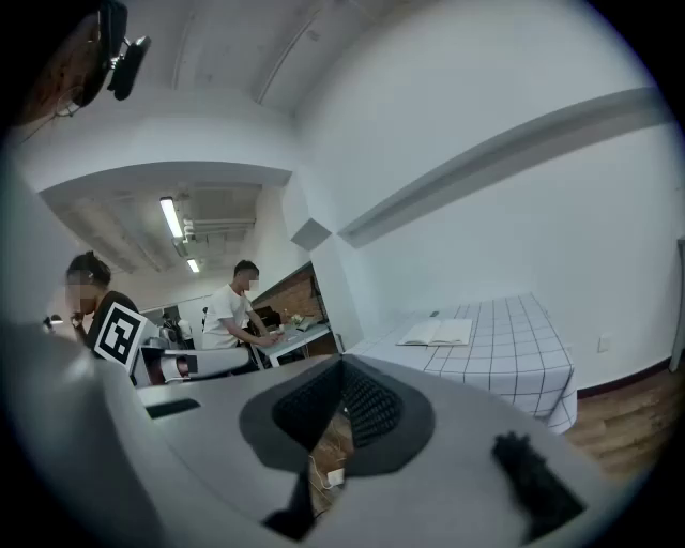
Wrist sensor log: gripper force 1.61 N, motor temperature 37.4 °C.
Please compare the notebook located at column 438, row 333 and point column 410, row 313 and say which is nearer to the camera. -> the notebook located at column 438, row 333
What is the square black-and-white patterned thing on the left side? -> A printed square marker
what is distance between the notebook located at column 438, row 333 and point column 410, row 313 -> roughly 45.8 cm
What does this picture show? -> A fisheye view from a gripper in a white-walled room, with an open book on a checked tablecloth to the right and people by a desk to the left.
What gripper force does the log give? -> 1.61 N
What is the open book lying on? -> A table with a checked cloth
